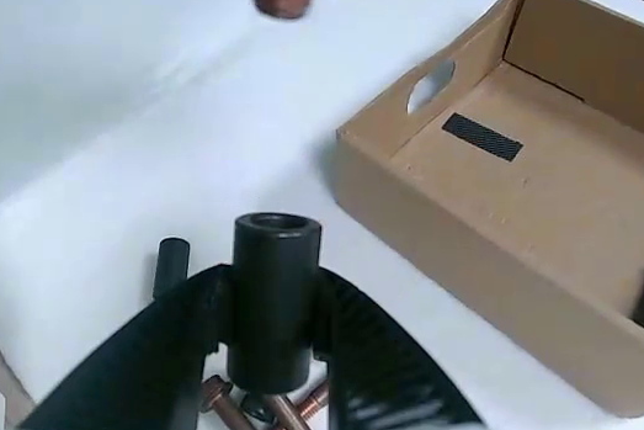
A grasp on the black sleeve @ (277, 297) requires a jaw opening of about 1.9cm.
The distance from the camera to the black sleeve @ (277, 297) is 12.6cm.
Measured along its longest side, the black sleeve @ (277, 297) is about 4.4cm.
